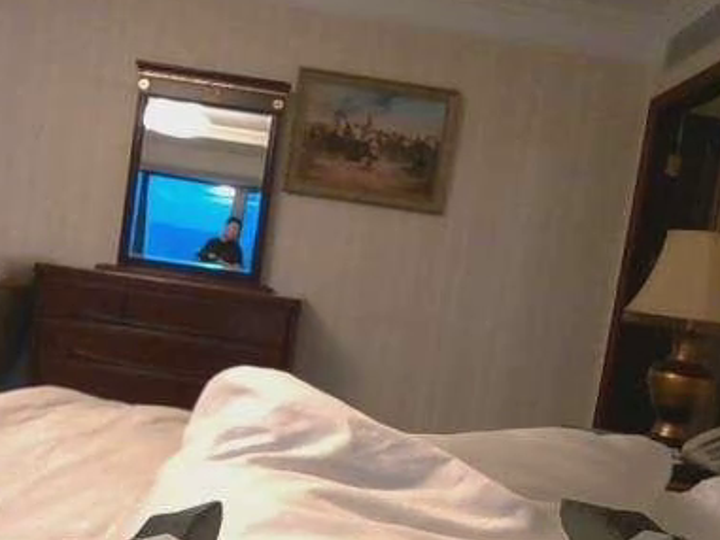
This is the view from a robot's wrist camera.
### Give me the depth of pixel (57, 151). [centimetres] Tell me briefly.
In camera coordinates, pixel (57, 151) has a depth of 368.1 centimetres.

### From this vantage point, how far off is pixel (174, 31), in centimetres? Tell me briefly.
Pixel (174, 31) is at a depth of 372.4 centimetres.

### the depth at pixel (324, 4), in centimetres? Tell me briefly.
Pixel (324, 4) lies at roughly 376.4 centimetres from the camera.

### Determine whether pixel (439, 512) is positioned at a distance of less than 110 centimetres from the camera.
yes

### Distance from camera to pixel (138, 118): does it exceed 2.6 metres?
yes

